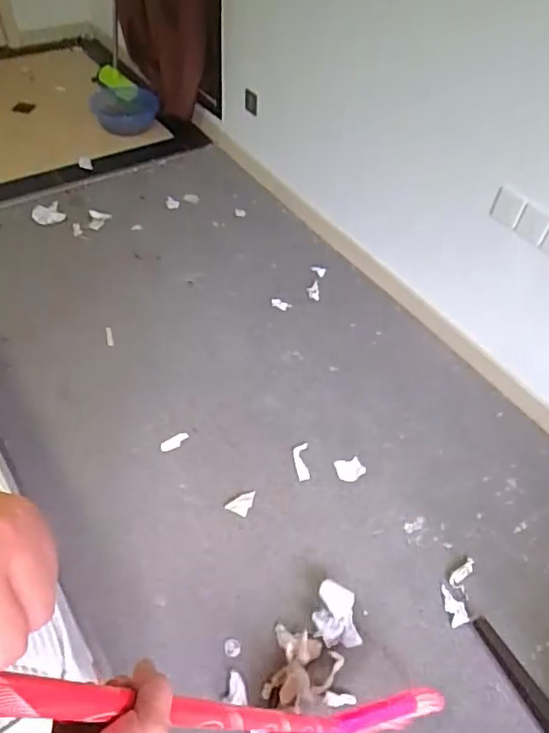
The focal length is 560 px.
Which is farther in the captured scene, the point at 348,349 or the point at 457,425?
the point at 348,349

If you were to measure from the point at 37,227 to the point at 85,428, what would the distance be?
92.9 centimetres

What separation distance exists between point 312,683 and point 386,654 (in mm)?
175

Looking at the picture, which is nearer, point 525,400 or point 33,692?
point 33,692

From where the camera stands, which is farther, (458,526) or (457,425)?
(457,425)

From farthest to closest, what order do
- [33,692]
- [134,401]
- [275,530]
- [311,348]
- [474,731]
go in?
[311,348]
[134,401]
[275,530]
[474,731]
[33,692]

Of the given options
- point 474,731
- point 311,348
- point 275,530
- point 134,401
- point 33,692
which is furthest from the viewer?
point 311,348

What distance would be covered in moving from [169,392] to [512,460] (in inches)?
40.82

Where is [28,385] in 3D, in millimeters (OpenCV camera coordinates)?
(-754, 59, 1716)

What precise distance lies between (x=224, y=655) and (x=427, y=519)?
0.62m

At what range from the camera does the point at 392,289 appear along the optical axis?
204.2 cm

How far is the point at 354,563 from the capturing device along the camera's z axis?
1.40 metres

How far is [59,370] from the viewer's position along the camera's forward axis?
5.736ft

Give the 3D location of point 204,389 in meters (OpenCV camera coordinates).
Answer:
(-0.211, 0.070, 1.685)

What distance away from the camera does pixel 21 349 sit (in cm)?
180.4

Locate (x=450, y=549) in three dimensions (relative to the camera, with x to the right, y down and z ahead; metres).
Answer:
(0.455, 0.474, 1.447)

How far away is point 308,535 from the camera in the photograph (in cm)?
144.2

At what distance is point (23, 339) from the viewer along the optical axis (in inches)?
72.08

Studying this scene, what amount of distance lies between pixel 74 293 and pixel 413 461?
1.25 metres

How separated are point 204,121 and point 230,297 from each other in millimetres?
894

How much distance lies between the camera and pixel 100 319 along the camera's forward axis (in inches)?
74.27

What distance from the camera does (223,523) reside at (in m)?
1.45

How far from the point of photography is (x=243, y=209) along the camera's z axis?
2272 millimetres
